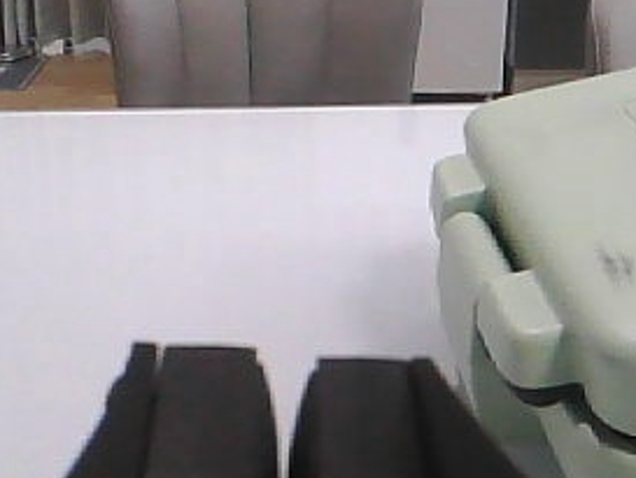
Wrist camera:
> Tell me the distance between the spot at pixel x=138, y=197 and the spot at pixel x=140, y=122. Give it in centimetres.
A straight line from the spot at pixel x=138, y=197 to the spot at pixel x=140, y=122 would be 15.9 centimetres long.
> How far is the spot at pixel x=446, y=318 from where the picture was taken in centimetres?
The spot at pixel x=446, y=318 has a depth from the camera of 50.3 centimetres.
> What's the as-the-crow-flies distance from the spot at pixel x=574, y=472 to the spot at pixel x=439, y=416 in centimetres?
The real-world distance between the spot at pixel x=574, y=472 and the spot at pixel x=439, y=416 is approximately 30.1 centimetres.
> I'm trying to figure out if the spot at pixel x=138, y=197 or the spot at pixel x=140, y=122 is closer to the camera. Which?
Between the spot at pixel x=138, y=197 and the spot at pixel x=140, y=122, the one closer to the camera is the spot at pixel x=138, y=197.
